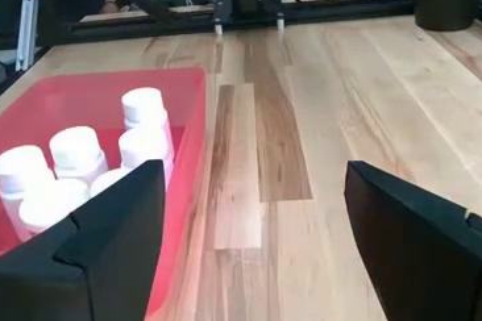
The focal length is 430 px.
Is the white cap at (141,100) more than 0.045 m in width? Nope
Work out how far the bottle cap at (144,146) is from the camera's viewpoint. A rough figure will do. 0.32 m
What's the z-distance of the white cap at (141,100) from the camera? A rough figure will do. 0.36 m
